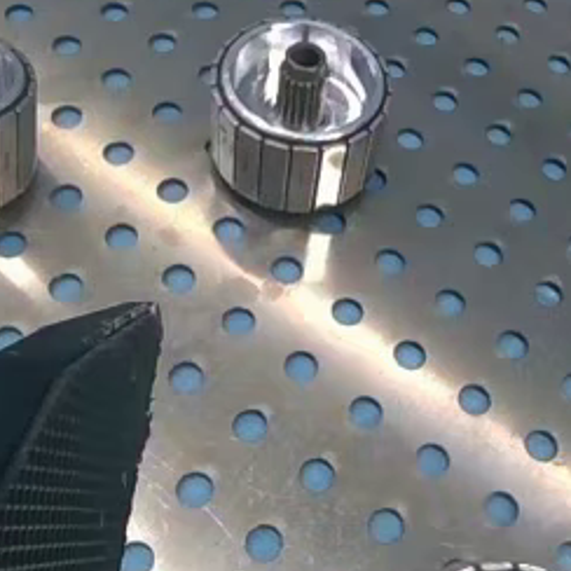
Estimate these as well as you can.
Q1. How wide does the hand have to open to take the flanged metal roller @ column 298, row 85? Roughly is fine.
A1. 3 centimetres

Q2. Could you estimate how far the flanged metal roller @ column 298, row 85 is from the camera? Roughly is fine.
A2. 19 centimetres

